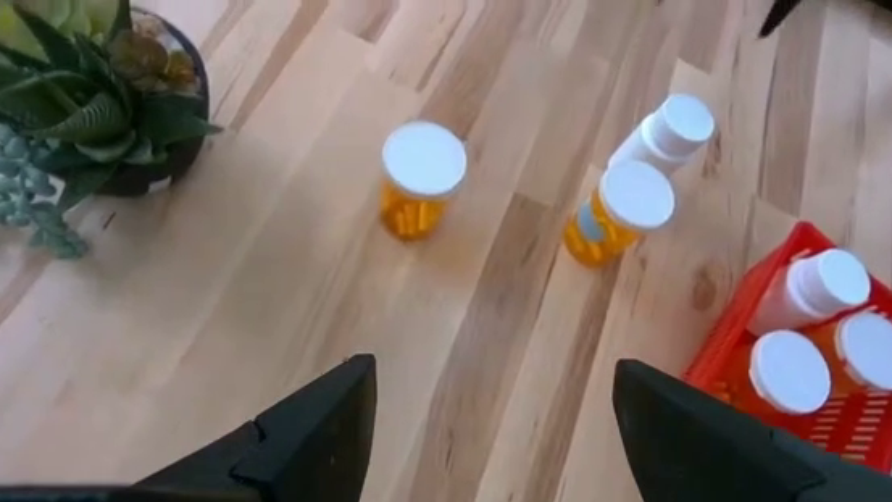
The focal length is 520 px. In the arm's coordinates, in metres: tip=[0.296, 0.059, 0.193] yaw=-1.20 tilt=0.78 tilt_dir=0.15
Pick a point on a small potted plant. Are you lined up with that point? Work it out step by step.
Small potted plant: at (84, 99)
Where the gripper would land, going straight down: (401, 469)
Error right in the image ≈ -0.150 m
Error up in the image ≈ 0.136 m
Image right, in the arm's axes = (cos(yaw), sin(yaw)) = (cos(-1.20), sin(-1.20)) = (0.362, -0.932)
Image up, in the arm's axes = (-sin(yaw), cos(yaw)) = (0.932, 0.362)
Move = error right · image right + error up · image up = -0.150 · (0.362, -0.932) + 0.136 · (0.932, 0.362) = (0.072, 0.189) m
Target = tip + move = (0.296, 0.059) + (0.072, 0.189) = (0.368, 0.248) m
Distance to move = √(0.072² + 0.189²) = 0.202 m
Lined up (within 0.02 m)? 0.202 ≥ 0.02, so no
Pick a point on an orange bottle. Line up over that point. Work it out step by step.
Orange bottle: at (862, 344)
Where the gripper would land, going straight down: (401, 469)
Error right in the image ≈ 0.254 m
Error up in the image ≈ 0.065 m
Image right, in the arm's axes = (cos(yaw), sin(yaw)) = (cos(-1.20), sin(-1.20)) = (0.362, -0.932)
Image up, in the arm's axes = (-sin(yaw), cos(yaw)) = (0.932, 0.362)
Move = error right · image right + error up · image up = 0.254 · (0.362, -0.932) + 0.065 · (0.932, 0.362) = (0.153, -0.213) m
Target = tip + move = (0.296, 0.059) + (0.153, -0.213) = (0.449, -0.154) m
Distance to move = √(0.153² + (-0.213)²) = 0.262 m
Lined up to begin with (within 0.02 m)? 0.262 ≥ 0.02, so no
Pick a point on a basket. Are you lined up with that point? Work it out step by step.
Basket: at (858, 425)
Where the gripper would land, going straight down: (401, 469)
Error right in the image ≈ 0.276 m
Error up in the image ≈ 0.026 m
Image right, in the arm's axes = (cos(yaw), sin(yaw)) = (cos(-1.20), sin(-1.20)) = (0.362, -0.932)
Image up, in the arm's axes = (-sin(yaw), cos(yaw)) = (0.932, 0.362)
Move = error right · image right + error up · image up = 0.276 · (0.362, -0.932) + 0.026 · (0.932, 0.362) = (0.124, -0.248) m
Target = tip + move = (0.296, 0.059) + (0.124, -0.248) = (0.420, -0.189) m
Distance to move = √(0.124² + (-0.248)²) = 0.277 m
Lined up (within 0.02 m)? 0.277 ≥ 0.02, so no
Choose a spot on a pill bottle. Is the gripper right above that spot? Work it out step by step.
Pill bottle: at (425, 150)
Where the gripper would land, going straight down: (401, 469)
Error right in the image ≈ -0.002 m
Error up in the image ≈ 0.155 m
Image right, in the arm's axes = (cos(yaw), sin(yaw)) = (cos(-1.20), sin(-1.20)) = (0.362, -0.932)
Image up, in the arm's axes = (-sin(yaw), cos(yaw)) = (0.932, 0.362)
Move = error right · image right + error up · image up = -0.002 · (0.362, -0.932) + 0.155 · (0.932, 0.362) = (0.144, 0.058) m
Target = tip + move = (0.296, 0.059) + (0.144, 0.058) = (0.440, 0.117) m
Distance to move = √(0.144² + 0.058²) = 0.155 m
Lined up (within 0.02 m)? 0.155 ≥ 0.02, so no
